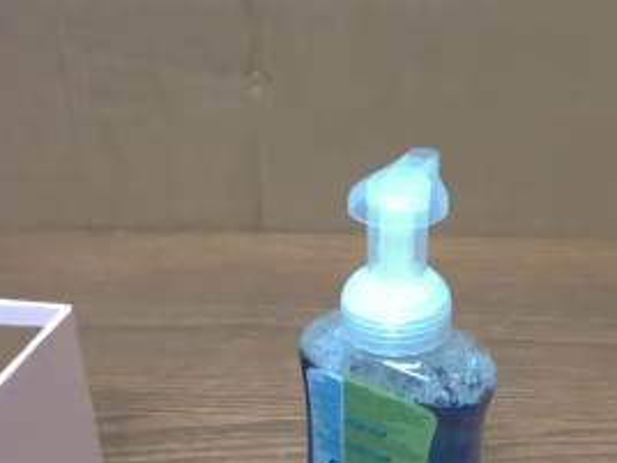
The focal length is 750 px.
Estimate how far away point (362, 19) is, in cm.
56.1
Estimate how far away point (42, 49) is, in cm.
57.6
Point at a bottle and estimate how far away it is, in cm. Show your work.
Location: (399, 372)
Edge pixels: (303, 369), (491, 361)
Size in pixels = sqrt((491 - 303)^2 + (369 - 361)^2) = 188 px
Actual size: about 7.4 cm
Depth = focal length * actual size / size in pixels = 750 * 7.4 / 188 = 29.5 cm
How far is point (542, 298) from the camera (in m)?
0.54
